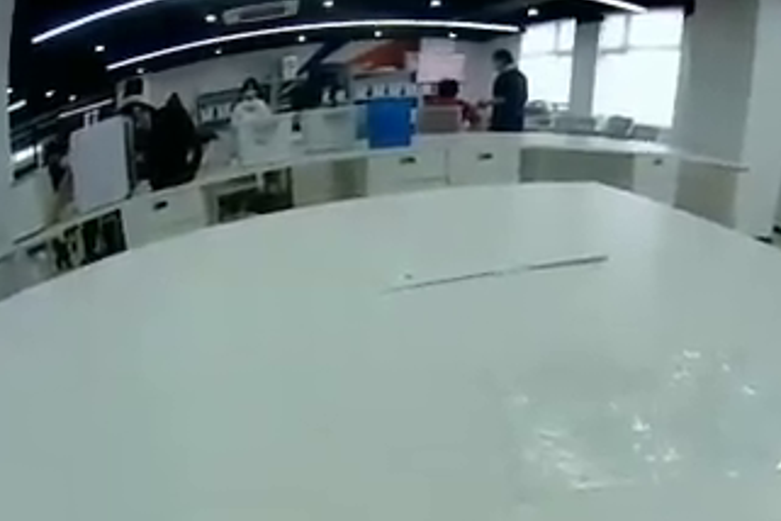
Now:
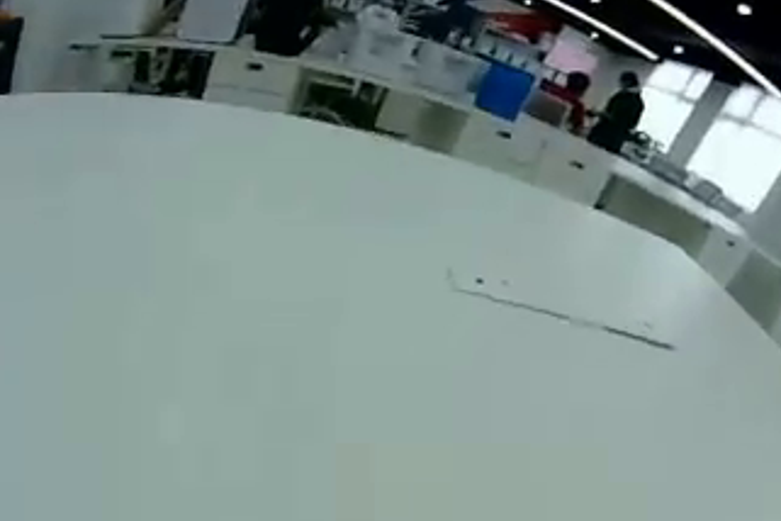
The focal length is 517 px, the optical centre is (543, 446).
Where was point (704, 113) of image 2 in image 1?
[584, 58]
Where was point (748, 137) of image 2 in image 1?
[633, 61]
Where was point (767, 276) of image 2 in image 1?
[704, 176]
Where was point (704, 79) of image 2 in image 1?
[569, 27]
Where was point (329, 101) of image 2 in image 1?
[243, 204]
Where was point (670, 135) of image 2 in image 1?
[564, 92]
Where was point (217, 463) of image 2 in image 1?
[242, 477]
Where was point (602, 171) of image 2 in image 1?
[512, 151]
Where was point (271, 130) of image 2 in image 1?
[191, 248]
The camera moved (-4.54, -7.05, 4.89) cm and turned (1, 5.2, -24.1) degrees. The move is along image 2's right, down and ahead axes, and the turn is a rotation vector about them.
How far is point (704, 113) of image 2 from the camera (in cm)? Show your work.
In image 1: (584, 58)
Lens distortion: too large to triangulate
Estimated depth ≈ 508.6 cm
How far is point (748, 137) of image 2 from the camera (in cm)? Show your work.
In image 1: (633, 61)
Lens distortion: too large to triangulate
Estimated depth ≈ 461.0 cm
